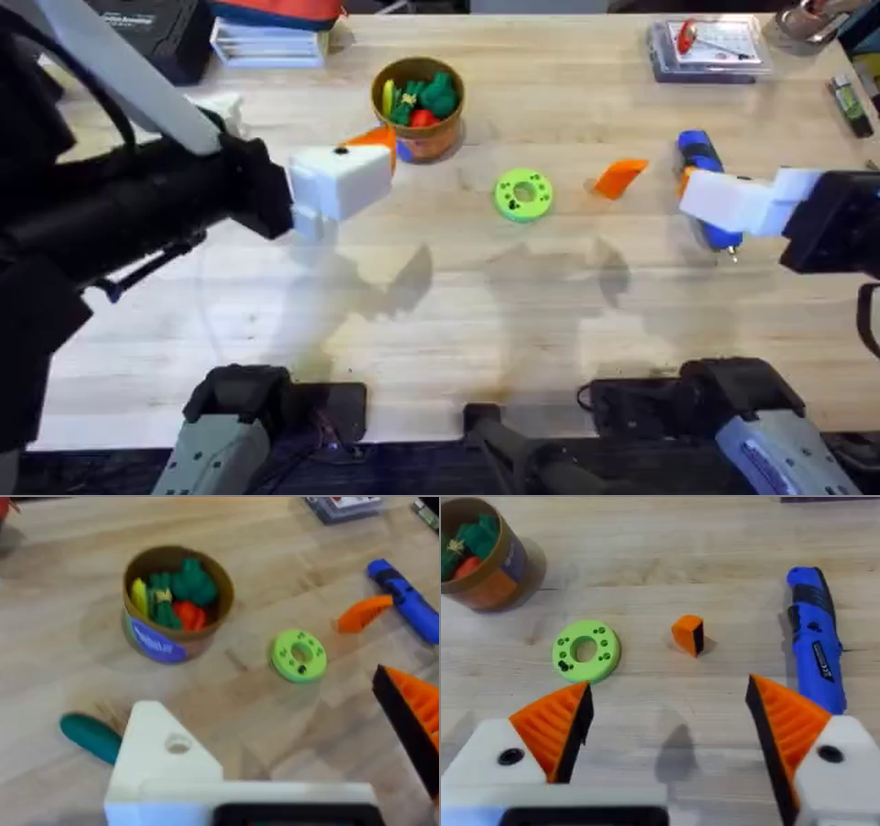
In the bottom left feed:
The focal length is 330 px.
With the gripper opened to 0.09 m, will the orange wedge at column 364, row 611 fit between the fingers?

Yes.

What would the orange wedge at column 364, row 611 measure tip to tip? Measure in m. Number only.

0.095

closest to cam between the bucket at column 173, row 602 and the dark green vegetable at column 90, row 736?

dark green vegetable

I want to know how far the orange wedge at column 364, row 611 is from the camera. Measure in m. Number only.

0.550

